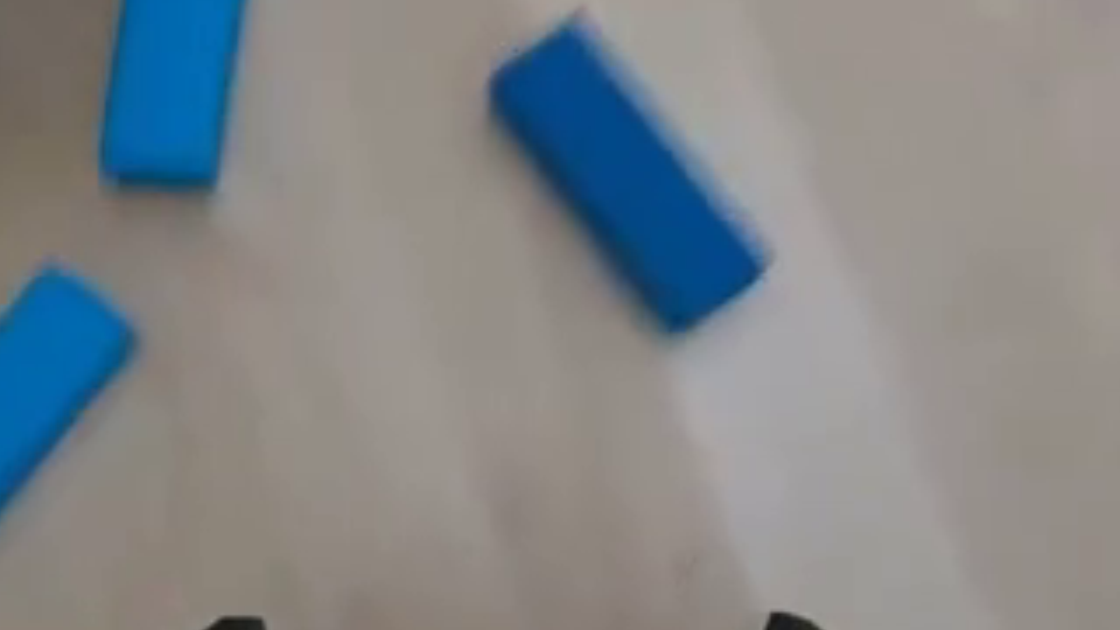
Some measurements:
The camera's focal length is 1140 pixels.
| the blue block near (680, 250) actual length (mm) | 72 |
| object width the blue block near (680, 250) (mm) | 25 |
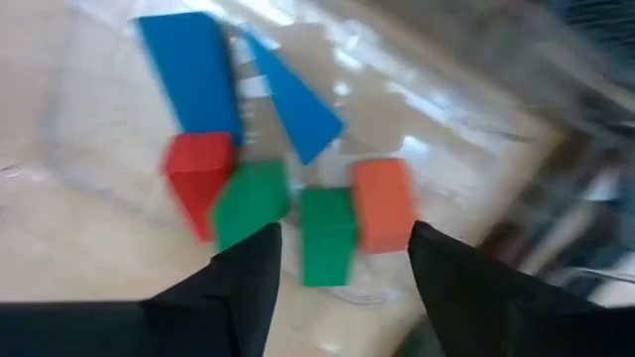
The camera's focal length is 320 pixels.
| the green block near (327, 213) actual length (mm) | 56 |
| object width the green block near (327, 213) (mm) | 27 |
